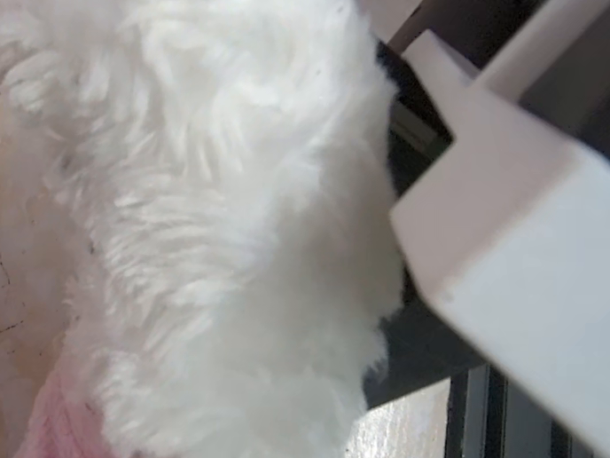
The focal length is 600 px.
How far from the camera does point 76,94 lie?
86mm

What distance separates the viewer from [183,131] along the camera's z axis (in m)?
0.09

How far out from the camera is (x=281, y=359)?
0.11 meters

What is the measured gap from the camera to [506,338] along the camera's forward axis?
7.1cm

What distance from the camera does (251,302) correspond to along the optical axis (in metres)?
0.10

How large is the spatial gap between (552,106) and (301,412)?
0.06m

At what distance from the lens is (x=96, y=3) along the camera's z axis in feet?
0.27

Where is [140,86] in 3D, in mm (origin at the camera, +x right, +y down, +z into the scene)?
(-25, -20, 87)

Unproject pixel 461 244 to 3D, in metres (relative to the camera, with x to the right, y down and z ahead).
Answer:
(0.015, 0.001, 0.071)

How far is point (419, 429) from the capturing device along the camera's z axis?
0.32 metres

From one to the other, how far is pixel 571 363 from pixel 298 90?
5.0 cm

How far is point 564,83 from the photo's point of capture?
0.237 ft

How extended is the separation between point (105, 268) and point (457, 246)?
53 mm

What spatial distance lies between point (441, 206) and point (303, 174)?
1.15 inches

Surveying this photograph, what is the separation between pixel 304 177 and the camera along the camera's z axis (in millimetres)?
101

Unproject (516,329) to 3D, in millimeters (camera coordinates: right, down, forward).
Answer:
(20, 9, 70)
